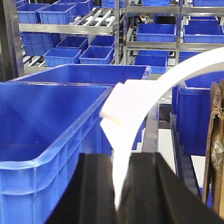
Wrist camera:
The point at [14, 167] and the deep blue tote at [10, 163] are 10 millimeters apart.
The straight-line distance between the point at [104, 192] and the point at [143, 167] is 19 millimeters.
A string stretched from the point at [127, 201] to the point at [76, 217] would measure 19 millimeters.
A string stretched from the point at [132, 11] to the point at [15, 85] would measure 1907 millimeters.
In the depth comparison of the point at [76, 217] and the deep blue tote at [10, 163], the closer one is the point at [76, 217].
